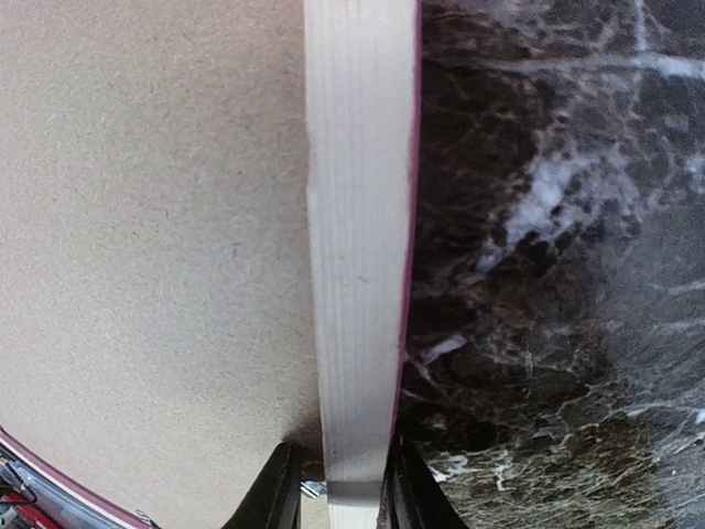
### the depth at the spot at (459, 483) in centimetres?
approx. 10.3 centimetres

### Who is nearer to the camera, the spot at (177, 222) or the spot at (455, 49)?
the spot at (455, 49)

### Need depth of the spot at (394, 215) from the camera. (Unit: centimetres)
approx. 6.4 centimetres

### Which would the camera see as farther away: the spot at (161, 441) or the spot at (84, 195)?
the spot at (161, 441)

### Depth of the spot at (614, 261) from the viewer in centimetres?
approx. 6.3 centimetres

